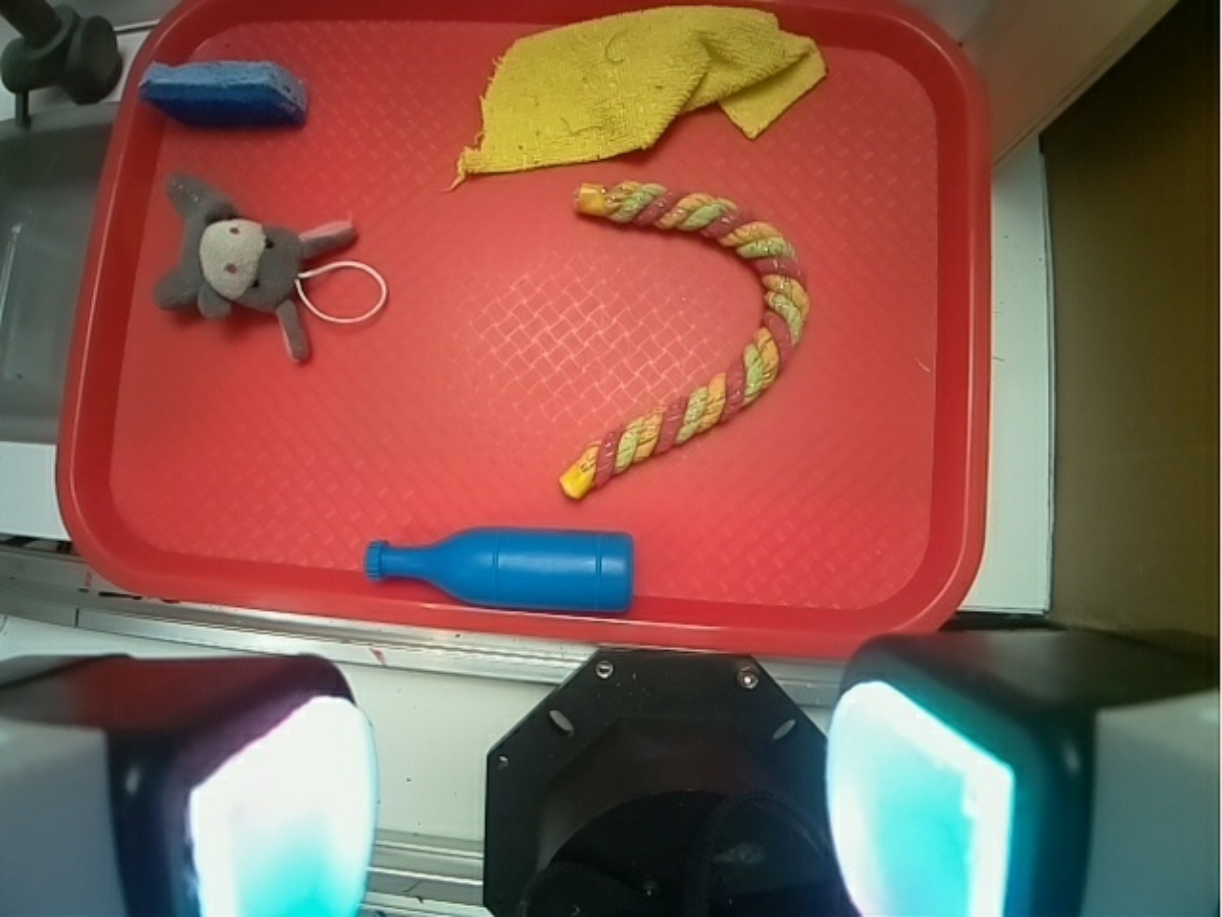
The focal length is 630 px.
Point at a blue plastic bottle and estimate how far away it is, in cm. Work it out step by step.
Position in the image: (508, 568)
Edges: (365, 563), (632, 574)
Apparent size = sqrt((632 - 365)^2 + (574 - 563)^2) = 267 px
True size ≈ 11.2 cm
Distance from the camera = focal length * true size / apparent size = 630 * 11.2 / 267 = 26.4 cm
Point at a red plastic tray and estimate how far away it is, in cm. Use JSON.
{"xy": [967, 383], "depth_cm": 26.2}
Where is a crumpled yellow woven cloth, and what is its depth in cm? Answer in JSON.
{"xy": [640, 86], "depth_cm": 27.1}
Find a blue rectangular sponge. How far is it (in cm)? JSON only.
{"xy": [224, 90], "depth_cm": 27.9}
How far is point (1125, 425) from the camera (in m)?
0.232
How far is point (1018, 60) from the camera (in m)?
0.246
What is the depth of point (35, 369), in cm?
30.0
